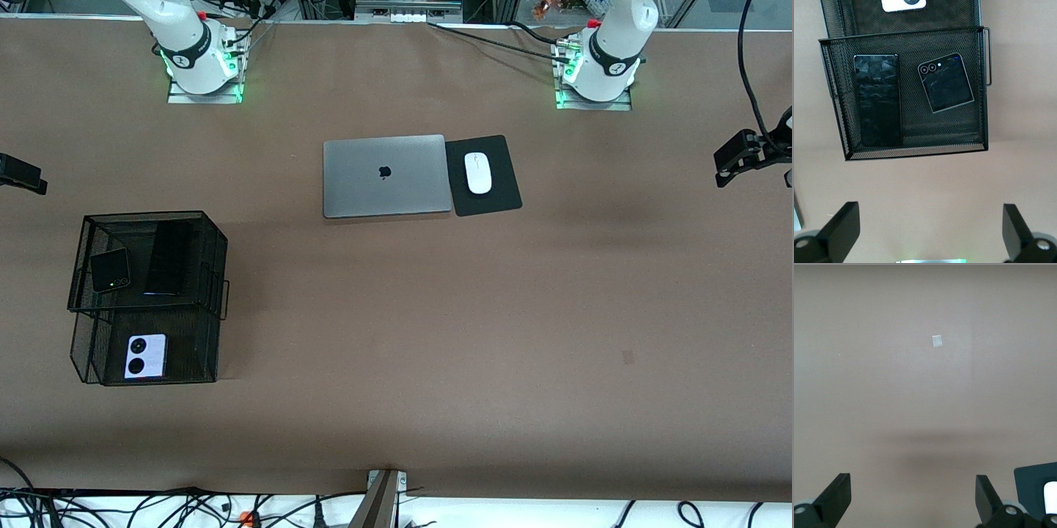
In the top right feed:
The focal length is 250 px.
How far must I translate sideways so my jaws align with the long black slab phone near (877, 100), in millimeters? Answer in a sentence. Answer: Laterally, the long black slab phone near (877, 100) lies away from the gripper tips by 106 mm to the left.
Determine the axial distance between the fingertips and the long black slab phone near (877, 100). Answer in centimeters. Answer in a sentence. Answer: Measured along the approach axis, the fingertips are short of the long black slab phone near (877, 100) by 25.2 cm.
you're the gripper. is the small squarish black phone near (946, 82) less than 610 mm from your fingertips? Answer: Yes.
